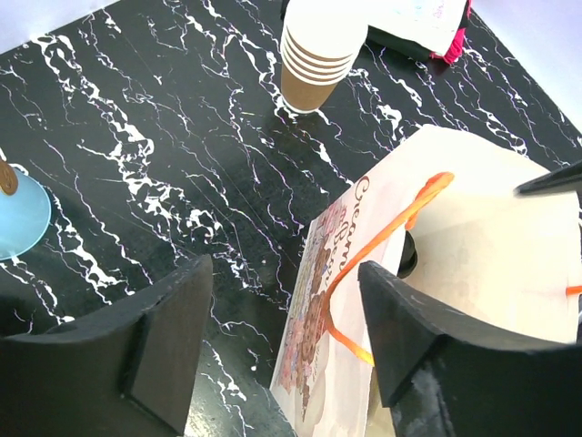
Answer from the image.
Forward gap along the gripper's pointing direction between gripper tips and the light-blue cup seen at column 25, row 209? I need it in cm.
About 16.3 cm
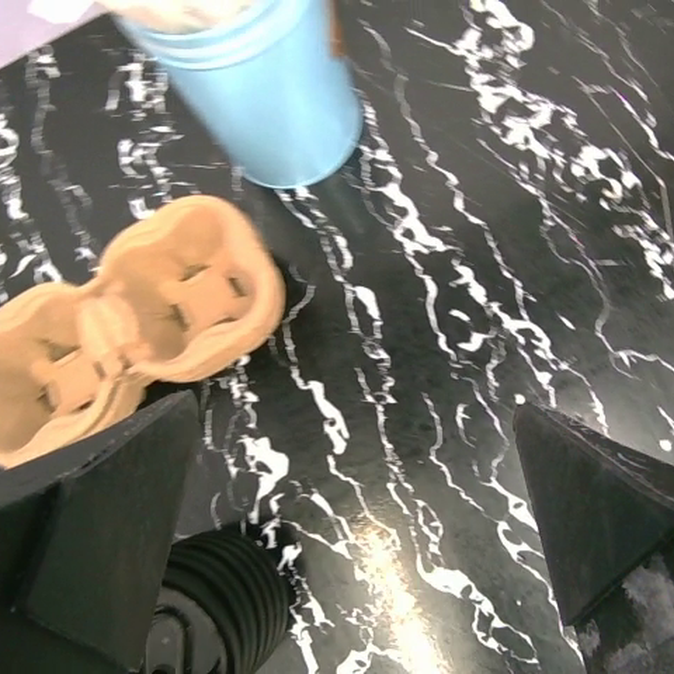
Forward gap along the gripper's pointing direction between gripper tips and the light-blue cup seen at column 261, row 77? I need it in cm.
About 21.5 cm
